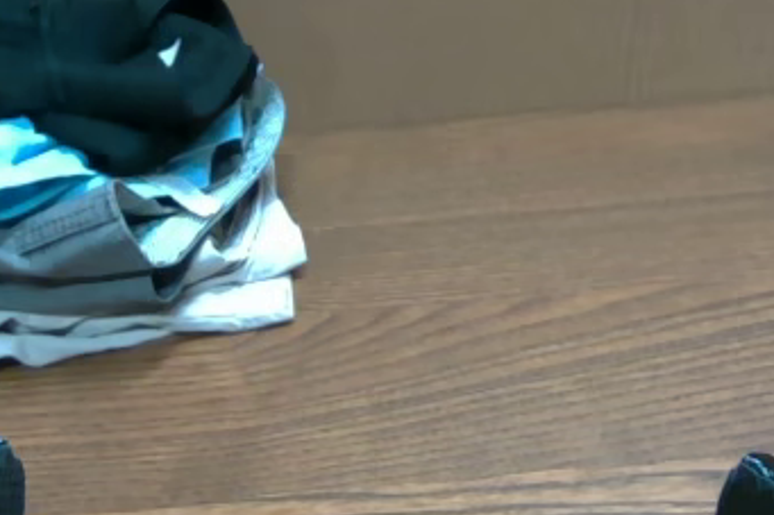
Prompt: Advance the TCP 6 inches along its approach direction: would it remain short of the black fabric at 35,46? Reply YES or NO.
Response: YES

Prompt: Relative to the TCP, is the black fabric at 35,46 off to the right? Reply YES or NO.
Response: NO

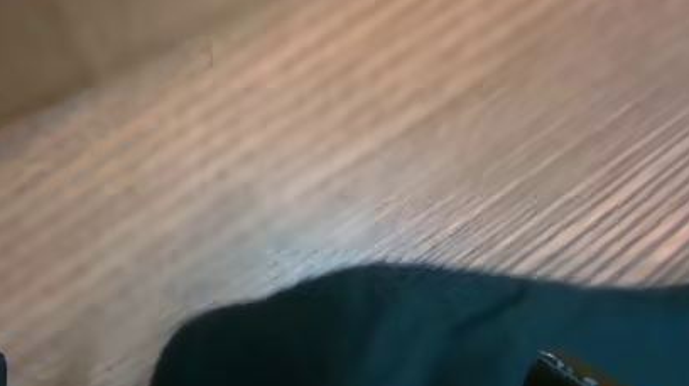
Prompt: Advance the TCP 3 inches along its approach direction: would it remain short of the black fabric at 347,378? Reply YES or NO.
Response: NO

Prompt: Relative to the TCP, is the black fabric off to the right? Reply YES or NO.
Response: YES

